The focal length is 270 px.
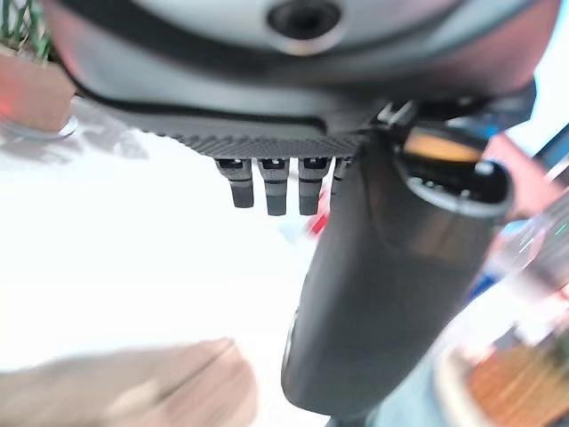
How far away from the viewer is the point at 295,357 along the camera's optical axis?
0.343 feet

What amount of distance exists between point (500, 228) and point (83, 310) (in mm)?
265

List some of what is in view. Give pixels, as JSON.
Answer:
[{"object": "cloth", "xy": [132, 387]}]

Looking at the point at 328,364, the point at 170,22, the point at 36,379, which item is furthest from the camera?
the point at 36,379

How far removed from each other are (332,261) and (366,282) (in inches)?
0.50

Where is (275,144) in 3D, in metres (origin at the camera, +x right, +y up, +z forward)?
(-0.006, 0.022, 0.074)

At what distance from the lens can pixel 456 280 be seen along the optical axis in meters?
0.06

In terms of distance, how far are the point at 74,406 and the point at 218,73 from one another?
0.21m

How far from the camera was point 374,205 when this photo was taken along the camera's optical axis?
0.203 ft

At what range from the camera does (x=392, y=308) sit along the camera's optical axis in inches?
2.77

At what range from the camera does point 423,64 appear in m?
0.04

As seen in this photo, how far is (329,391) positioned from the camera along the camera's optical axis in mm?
101

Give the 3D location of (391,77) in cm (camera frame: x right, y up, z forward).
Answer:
(1.6, 2.5, 4.7)

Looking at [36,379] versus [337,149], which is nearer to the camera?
[337,149]

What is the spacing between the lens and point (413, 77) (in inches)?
1.85

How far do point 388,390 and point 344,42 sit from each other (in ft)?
0.34

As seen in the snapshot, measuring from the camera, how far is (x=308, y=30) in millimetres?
42

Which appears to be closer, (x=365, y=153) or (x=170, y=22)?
(x=170, y=22)
